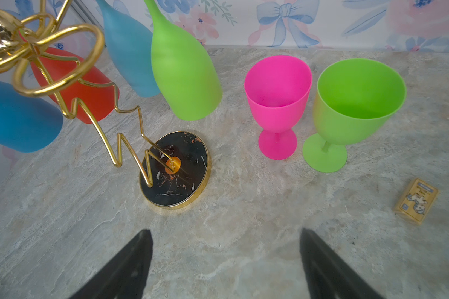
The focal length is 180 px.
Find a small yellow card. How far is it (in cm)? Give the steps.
Position in the image: (417, 199)
Edge pixels: (406, 217), (426, 183)
Size in pixels = sqrt((426 - 406)^2 + (217 - 183)^2) = 39 px
Actual size ≈ 5.9 cm
Distance = focal length * actual size / size in pixels = 180 * 5.9 / 39 = 27.2 cm
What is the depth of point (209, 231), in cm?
32.7
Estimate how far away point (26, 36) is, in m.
0.150
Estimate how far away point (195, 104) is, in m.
0.241
